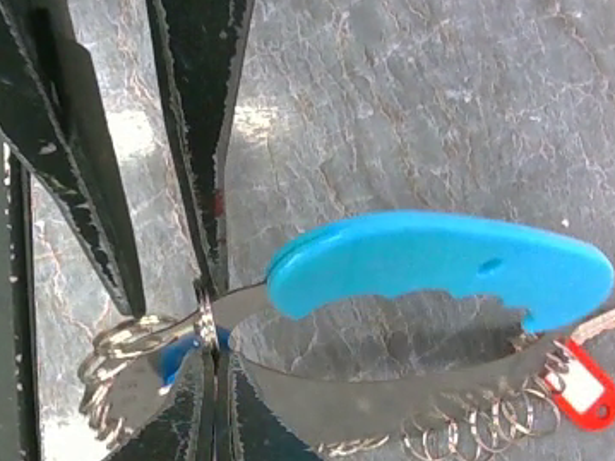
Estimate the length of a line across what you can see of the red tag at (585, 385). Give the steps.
Real span ~ 2.2 cm
Endpoints: (561, 410), (601, 370)
Span in the image = sqrt((601 - 561)**2 + (410 - 370)**2) = 57 px
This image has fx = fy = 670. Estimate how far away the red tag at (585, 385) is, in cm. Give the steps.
Depth = focal length * real span / span in the image = 670 * 2.2 / 57 = 25.9 cm
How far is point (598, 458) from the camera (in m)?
0.266
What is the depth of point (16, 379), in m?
0.273
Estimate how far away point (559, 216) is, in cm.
26.9
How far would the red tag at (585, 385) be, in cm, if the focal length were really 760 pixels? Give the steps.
Depth = focal length * real span / span in the image = 760 * 2.2 / 57 = 29.3 cm
